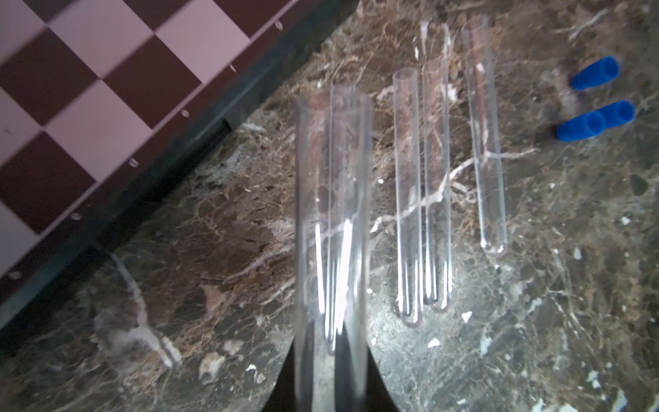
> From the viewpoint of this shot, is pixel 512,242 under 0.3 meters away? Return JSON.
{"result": true}
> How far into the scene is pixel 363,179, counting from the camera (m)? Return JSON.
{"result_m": 0.15}
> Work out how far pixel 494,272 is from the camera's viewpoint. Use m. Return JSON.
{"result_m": 0.16}
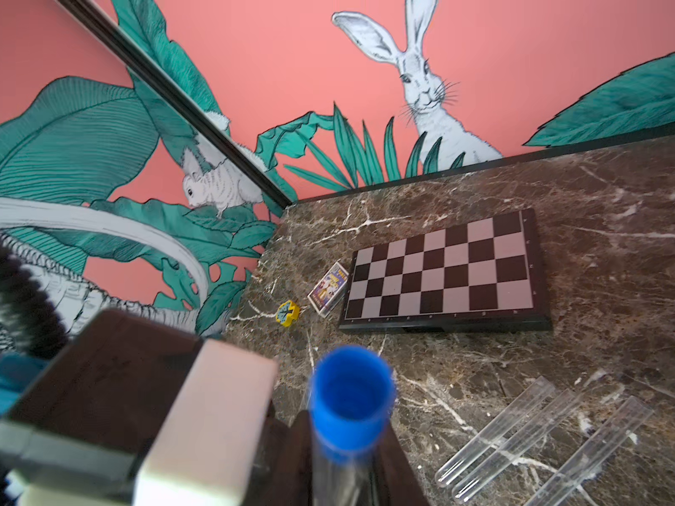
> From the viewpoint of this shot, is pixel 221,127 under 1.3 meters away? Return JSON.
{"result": true}
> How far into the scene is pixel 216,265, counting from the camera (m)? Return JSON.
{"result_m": 0.77}
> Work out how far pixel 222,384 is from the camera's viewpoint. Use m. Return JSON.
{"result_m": 0.07}
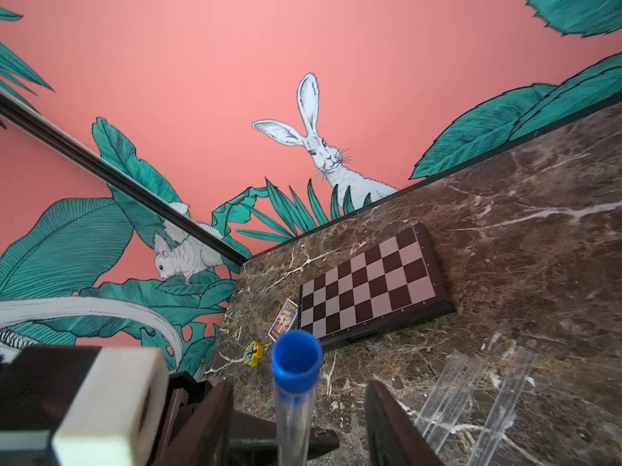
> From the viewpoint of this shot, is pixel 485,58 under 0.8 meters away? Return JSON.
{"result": true}
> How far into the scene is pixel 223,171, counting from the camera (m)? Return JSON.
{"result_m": 0.67}
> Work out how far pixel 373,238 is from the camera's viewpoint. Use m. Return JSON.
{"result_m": 0.55}
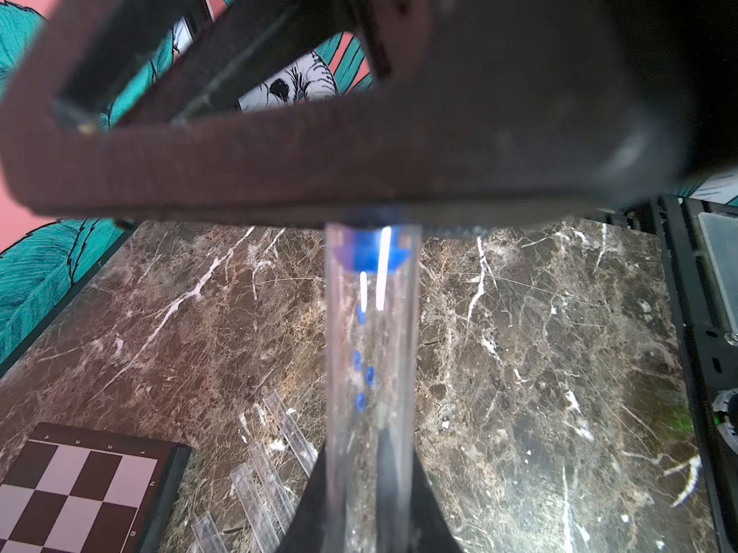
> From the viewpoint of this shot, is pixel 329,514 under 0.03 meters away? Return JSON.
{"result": false}
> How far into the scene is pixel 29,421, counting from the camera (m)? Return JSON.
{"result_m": 0.32}
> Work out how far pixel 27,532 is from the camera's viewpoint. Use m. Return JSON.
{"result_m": 0.25}
